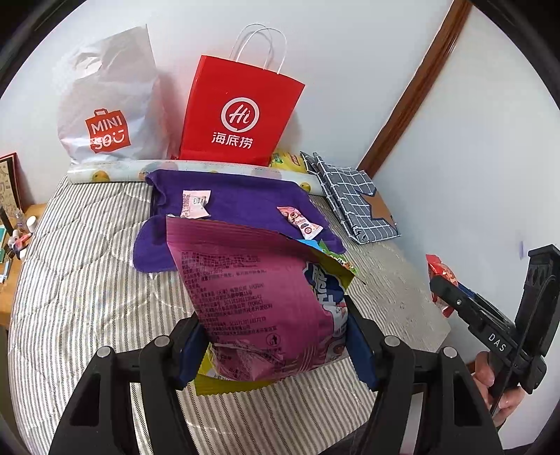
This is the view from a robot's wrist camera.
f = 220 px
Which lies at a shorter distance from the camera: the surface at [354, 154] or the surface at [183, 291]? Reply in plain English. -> The surface at [183, 291] is the nearer one.
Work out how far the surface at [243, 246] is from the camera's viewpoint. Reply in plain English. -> It's about 9.0 cm away.
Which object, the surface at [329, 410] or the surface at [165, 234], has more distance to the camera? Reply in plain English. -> Farther: the surface at [165, 234]
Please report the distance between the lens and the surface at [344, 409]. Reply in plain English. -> Roughly 21.4 cm.
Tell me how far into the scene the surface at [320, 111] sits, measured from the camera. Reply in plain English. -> About 56.0 cm from the camera.
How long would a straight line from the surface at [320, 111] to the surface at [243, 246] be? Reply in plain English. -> The distance is about 63.7 cm.
